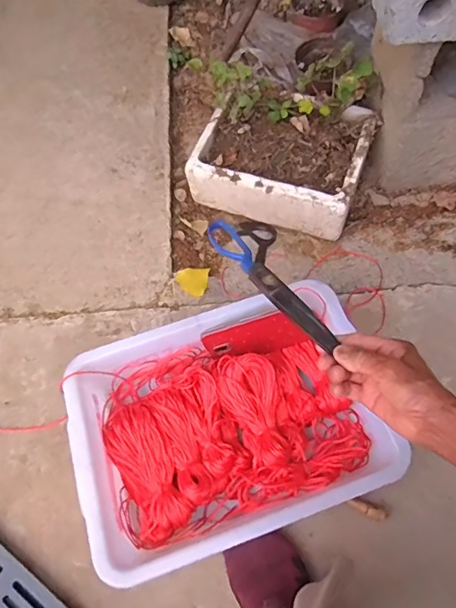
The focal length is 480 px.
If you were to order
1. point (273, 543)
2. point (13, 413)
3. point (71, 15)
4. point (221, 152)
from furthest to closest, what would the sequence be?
point (71, 15)
point (221, 152)
point (13, 413)
point (273, 543)

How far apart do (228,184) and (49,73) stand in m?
0.57

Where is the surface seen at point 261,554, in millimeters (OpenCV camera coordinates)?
(44, 322, 645)

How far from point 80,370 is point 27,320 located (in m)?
0.20

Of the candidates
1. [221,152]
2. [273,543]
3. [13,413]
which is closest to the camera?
[273,543]

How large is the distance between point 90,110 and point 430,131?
707mm

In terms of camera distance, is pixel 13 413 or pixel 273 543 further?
pixel 13 413

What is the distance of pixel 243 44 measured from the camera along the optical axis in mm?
1025

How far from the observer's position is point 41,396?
0.78 metres

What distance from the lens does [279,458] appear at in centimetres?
66.4

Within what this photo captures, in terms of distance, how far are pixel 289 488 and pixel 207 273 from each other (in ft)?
1.25

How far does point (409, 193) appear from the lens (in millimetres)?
938

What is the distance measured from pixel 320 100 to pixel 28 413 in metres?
0.75

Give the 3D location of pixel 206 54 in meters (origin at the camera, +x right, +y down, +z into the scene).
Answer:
(-0.053, -0.608, 1.117)

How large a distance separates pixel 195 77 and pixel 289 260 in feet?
1.71

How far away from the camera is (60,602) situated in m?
0.65

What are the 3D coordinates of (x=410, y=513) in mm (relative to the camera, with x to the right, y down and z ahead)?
(263, 299, 707)

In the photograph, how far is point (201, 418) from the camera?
0.69 meters

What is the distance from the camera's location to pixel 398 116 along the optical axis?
0.81m

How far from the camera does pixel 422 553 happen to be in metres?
0.69

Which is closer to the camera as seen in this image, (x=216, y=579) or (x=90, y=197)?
(x=216, y=579)

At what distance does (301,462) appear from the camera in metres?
0.69

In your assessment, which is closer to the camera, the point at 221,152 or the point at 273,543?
the point at 273,543
